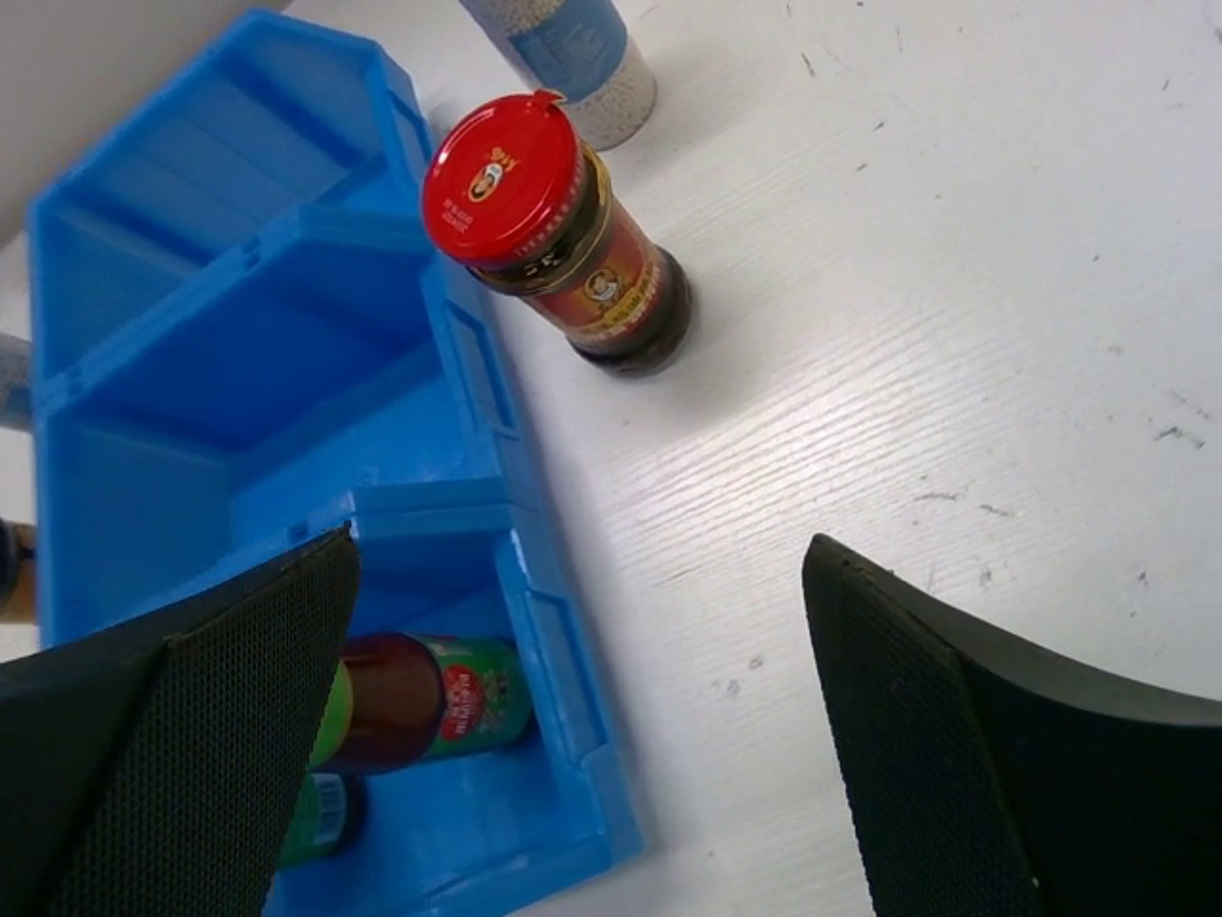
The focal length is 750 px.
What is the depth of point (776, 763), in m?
0.31
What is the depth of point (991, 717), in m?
0.08
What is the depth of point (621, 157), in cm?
41.3
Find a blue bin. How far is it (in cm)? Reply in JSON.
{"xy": [270, 371], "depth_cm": 42.3}
